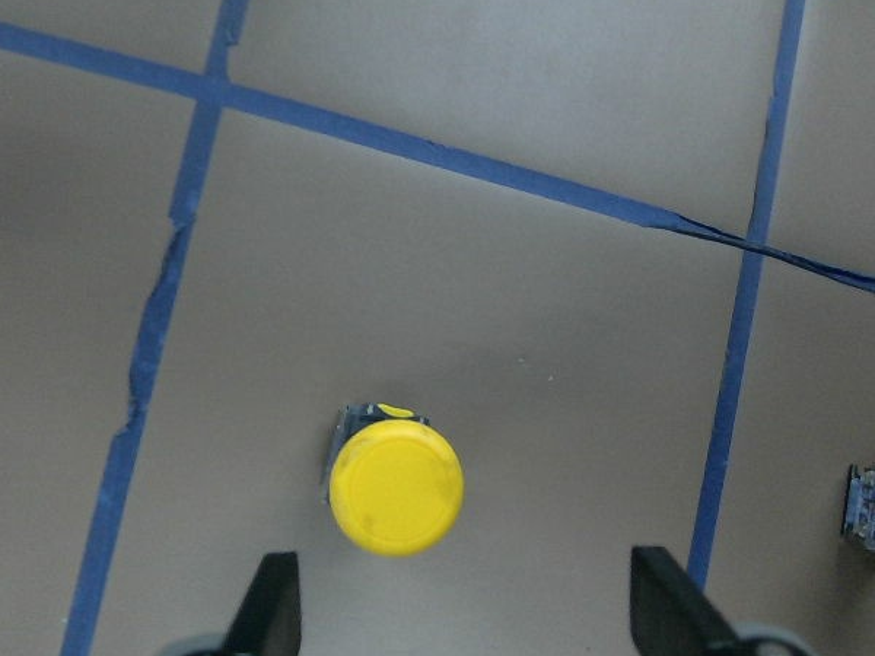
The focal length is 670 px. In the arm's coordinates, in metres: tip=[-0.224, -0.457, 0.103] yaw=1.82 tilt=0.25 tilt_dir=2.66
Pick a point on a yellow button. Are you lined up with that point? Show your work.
Yellow button: at (397, 477)
Where the gripper would land: (436, 551)
Offset right in the image ≈ -0.011 m
Offset up in the image ≈ 0.021 m
Image right, in the arm's axes = (cos(yaw), sin(yaw)) = (cos(1.82), sin(1.82)) = (-0.247, 0.969)
Image up, in the arm's axes = (-sin(yaw), cos(yaw)) = (-0.969, -0.247)
Move = offset right · image right + offset up · image up = -0.011 · (-0.247, 0.969) + 0.021 · (-0.969, -0.247) = (-0.018, -0.016) m
New position = tip + move = (-0.224, -0.457) + (-0.018, -0.016) = (-0.242, -0.473) m
Length of the move = √((-0.018)² + (-0.016)²) = 0.024 m
Lined up (within 0.02 m)? 0.024 ≥ 0.02, so no
